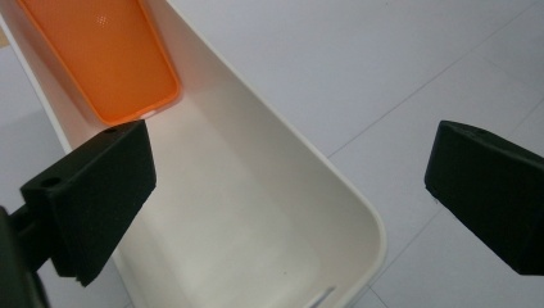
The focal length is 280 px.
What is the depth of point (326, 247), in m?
0.181
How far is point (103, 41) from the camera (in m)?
0.218
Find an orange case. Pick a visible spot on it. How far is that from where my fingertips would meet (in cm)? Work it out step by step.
Where the fingertips would meet: at (284, 142), depth ≈ 10.8 cm
Orange case: at (99, 35), depth ≈ 21.5 cm
Ahead = object depth - fingertip depth = 21.5 - 10.8 = 10.7 cm
Right of the fingertips ≈ -13.9 cm
Down from the fingertips ≈ -8.8 cm
Total distance = √(ahead² + right² + down²) = √(10.7² + (-13.9)² + (-8.8)²) = 19.6 cm
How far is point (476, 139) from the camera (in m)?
0.071
